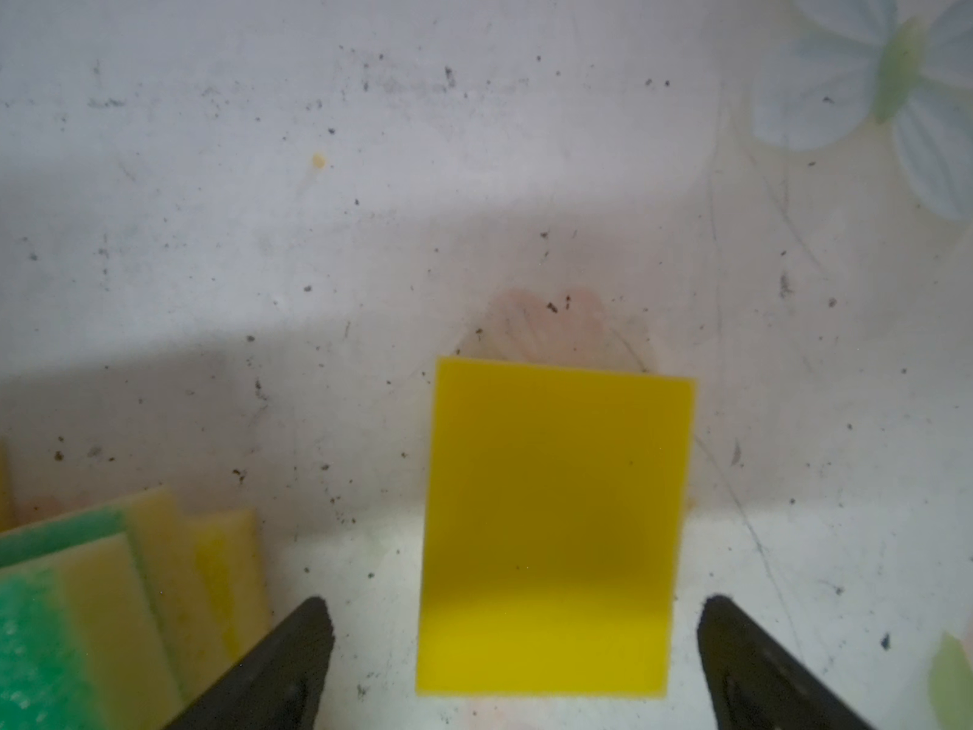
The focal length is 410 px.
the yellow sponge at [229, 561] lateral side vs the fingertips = left
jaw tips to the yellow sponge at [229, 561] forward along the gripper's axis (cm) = 2
